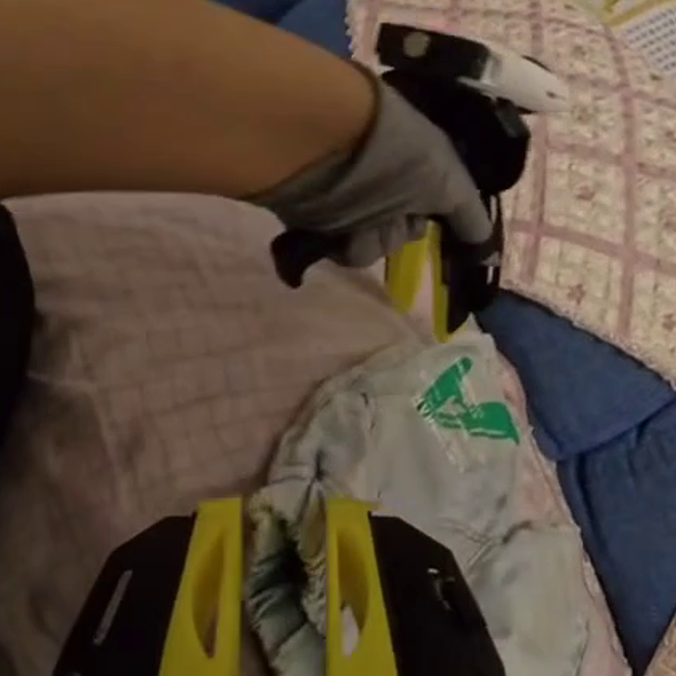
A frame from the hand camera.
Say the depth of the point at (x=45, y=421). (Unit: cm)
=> ~20.0 cm
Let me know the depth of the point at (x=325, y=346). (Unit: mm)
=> ~377 mm
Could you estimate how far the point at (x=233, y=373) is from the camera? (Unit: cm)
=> ~28.9 cm
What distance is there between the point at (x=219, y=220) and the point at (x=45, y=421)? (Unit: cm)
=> ~23.7 cm
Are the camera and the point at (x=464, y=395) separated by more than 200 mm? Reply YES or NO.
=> YES
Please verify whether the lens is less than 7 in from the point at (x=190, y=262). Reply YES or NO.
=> NO
